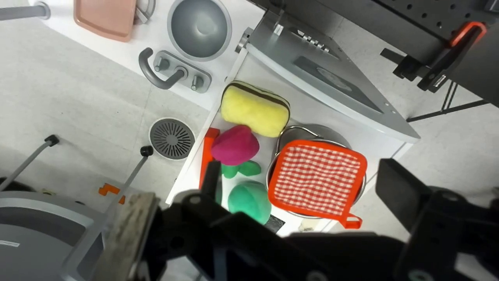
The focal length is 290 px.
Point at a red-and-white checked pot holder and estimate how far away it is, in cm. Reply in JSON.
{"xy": [319, 170], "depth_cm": 35.0}
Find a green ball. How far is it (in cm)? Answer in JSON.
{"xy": [248, 197], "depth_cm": 40.1}
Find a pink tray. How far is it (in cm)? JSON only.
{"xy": [103, 16], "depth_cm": 71.2}
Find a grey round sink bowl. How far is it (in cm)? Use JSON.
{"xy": [200, 24], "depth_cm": 74.1}
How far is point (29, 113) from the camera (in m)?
1.449
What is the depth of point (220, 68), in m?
0.740
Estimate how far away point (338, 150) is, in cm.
33.5
